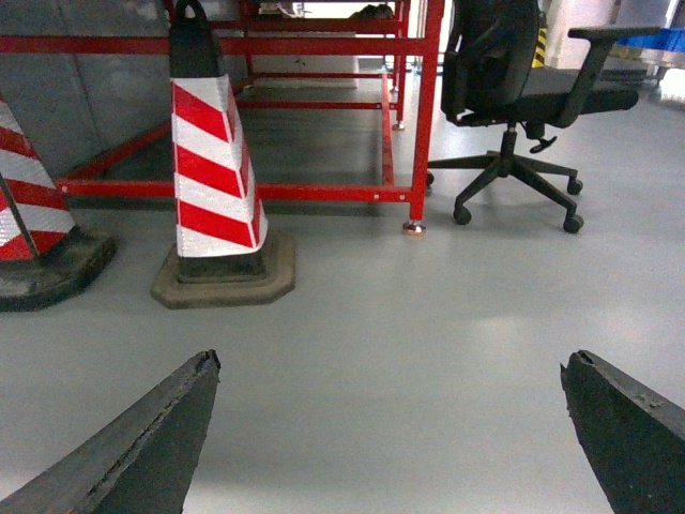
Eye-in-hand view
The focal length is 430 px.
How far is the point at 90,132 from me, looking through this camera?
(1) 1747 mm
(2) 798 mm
(1) 1747 mm
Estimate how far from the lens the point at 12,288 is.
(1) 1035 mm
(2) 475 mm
(1) 1035 mm
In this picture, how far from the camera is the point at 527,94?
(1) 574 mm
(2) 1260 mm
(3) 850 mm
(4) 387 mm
(2) 1260 mm
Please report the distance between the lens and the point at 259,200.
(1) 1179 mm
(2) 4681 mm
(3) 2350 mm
(1) 1179 mm
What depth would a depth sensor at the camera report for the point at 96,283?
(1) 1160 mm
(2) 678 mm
(1) 1160 mm
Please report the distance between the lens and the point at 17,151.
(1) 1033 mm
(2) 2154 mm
(1) 1033 mm
